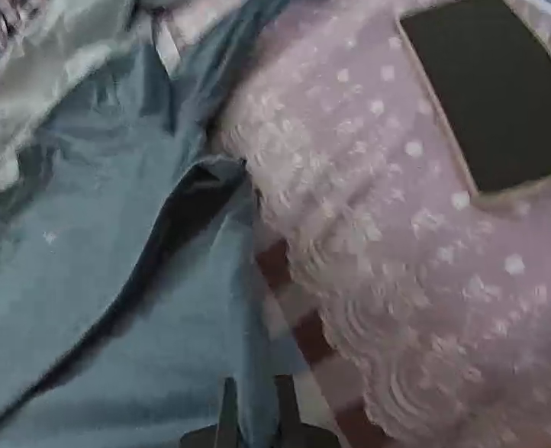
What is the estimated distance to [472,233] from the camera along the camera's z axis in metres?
0.200

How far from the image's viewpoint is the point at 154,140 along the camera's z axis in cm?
37.0

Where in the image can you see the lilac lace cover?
(457, 274)

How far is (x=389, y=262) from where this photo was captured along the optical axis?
213mm

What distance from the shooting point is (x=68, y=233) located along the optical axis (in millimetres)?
376

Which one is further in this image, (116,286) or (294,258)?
(116,286)

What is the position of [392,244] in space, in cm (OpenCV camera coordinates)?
(5.5, 0.9, 21.6)

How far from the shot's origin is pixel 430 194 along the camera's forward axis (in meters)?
0.219

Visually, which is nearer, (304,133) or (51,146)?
(304,133)

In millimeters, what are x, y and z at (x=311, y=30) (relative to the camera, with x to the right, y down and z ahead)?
(30, -159, 362)

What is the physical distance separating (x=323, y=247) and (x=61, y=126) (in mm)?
384

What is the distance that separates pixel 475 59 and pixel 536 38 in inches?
1.66

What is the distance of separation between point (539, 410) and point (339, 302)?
0.352ft

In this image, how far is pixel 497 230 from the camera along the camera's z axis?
0.196 metres

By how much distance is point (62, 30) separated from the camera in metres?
0.685

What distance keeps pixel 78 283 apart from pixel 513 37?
32.9 centimetres

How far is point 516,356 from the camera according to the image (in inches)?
6.85

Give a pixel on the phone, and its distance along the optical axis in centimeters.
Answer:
(503, 95), 22.1 centimeters

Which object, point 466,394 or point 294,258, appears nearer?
point 466,394
